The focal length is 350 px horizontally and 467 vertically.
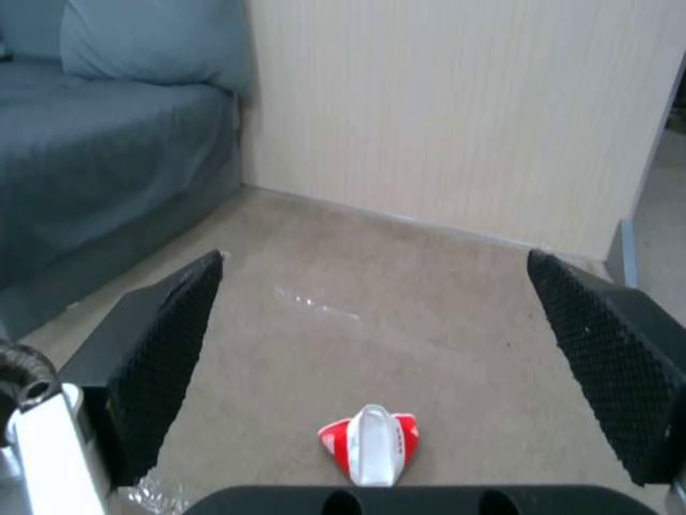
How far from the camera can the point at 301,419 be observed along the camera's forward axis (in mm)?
602

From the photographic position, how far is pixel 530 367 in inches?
27.70

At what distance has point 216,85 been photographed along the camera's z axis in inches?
43.04

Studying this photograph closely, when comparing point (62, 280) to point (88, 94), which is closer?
point (62, 280)

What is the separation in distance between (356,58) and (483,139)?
40.5cm

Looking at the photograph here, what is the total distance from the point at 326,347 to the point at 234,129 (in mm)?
730

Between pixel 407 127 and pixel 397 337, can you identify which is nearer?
pixel 397 337

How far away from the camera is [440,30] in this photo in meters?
0.92

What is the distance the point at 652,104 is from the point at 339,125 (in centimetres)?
80.1

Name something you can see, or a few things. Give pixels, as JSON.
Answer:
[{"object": "crushed red-and-white cup", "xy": [372, 445]}]

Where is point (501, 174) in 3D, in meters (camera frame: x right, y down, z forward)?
(0.452, -0.182, 1.003)

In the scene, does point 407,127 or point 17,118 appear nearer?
point 17,118

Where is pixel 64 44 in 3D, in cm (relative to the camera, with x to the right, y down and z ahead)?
(-90.1, -51.9, 112.2)

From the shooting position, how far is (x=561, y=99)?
0.88 meters

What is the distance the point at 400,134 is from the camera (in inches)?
41.84

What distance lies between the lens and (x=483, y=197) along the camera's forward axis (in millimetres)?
1046

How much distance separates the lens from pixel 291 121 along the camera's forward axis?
3.846ft

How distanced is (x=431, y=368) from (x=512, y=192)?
1.780ft
